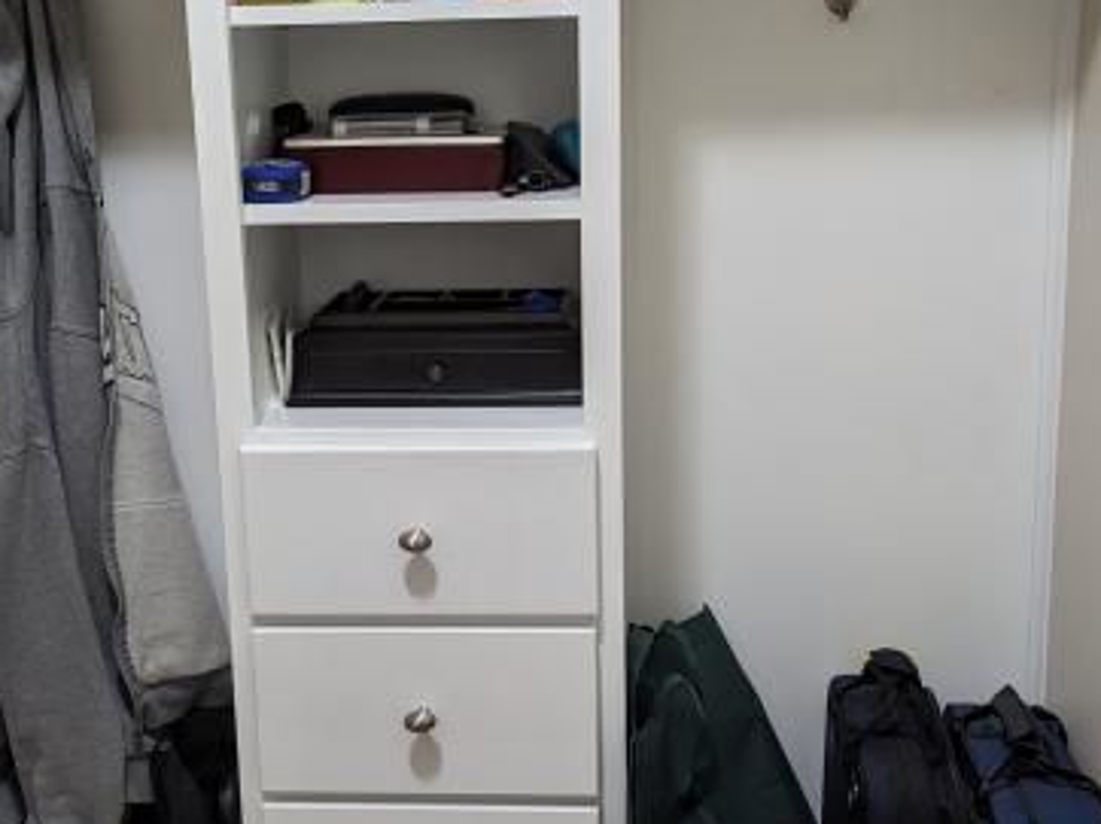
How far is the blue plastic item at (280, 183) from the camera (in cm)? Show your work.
Edges: (241, 180), (310, 180)
Actual size ≈ 8.1 cm
Size in the image = 310 - 241 = 69 px
Focal length ≈ 1640 px
Depth = focal length × actual size / size in the image = 1640 × 8.1 / 69 = 192.5 cm
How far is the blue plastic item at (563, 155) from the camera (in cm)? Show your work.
Edges: (571, 119), (574, 183)
Actual size ≈ 8.1 cm
Size in the image = √((574 - 571)² + (183 - 119)²) = 64 px
Depth = focal length × actual size / size in the image = 1640 × 8.1 / 64 = 207.6 cm
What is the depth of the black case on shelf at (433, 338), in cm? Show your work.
Edges: (290, 345), (580, 345)
Actual size ≈ 35.7 cm
Size in the image = 580 - 290 = 290 px
Depth = focal length × actual size / size in the image = 1640 × 35.7 / 290 = 201.9 cm
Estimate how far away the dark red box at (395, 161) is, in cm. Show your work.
Edges: (288, 154), (505, 153)
Actual size ≈ 26.6 cm
Size in the image = √((505 - 288)² + (154 - 153)²) = 217 px
Depth = focal length × actual size / size in the image = 1640 × 26.6 / 217 = 201.0 cm
